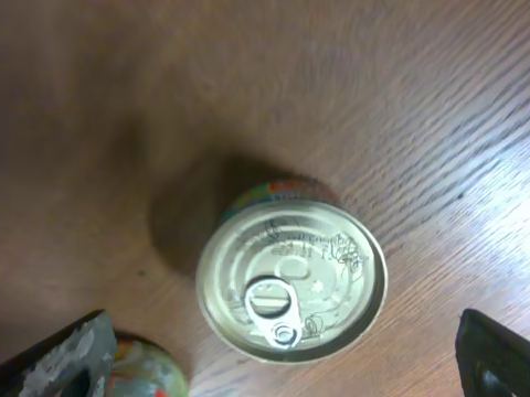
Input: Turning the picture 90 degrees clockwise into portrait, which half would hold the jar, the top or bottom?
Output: top
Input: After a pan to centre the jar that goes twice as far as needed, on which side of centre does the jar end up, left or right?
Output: right
